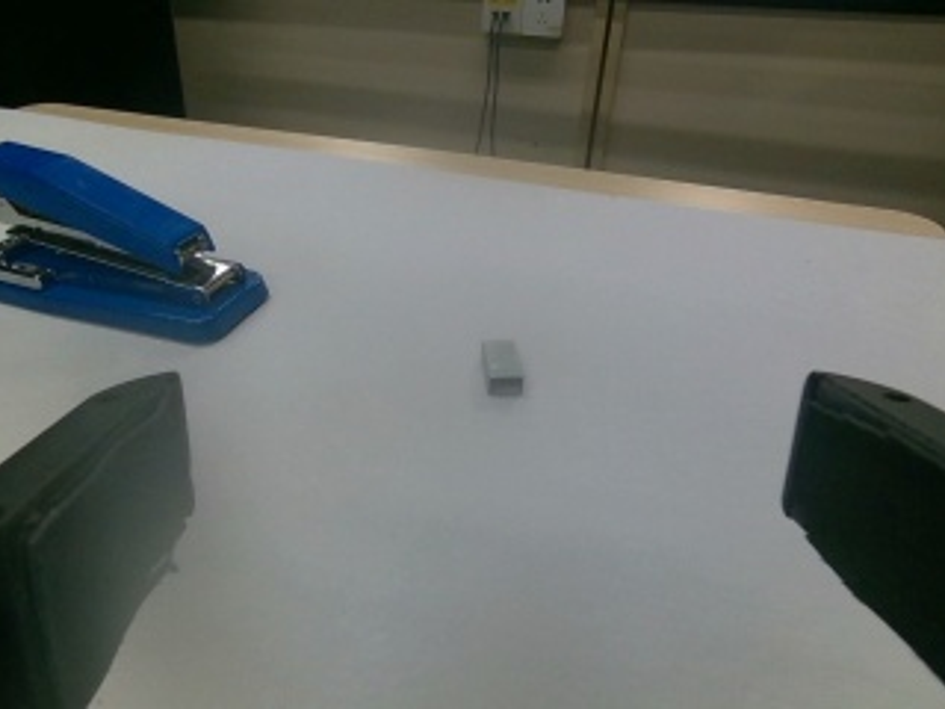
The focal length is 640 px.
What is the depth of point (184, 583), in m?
0.171
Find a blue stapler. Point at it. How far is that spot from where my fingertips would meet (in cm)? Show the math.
Where the fingertips would meet: at (477, 391), depth ~ 11.2 cm
Blue stapler: at (104, 258), depth ~ 27.4 cm
Forward = object depth - fingertip depth = 27.4 - 11.2 = 16.2 cm
Right of the fingertips ~ -14.7 cm
Down from the fingertips ~ -4.7 cm
Total distance = sqrt(forward**2 + right**2 + down**2) = sqrt(16.2**2 + (-14.7)**2 + (-4.7)**2) = 22.4 cm
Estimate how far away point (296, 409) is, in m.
0.228
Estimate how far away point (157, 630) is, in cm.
15.9
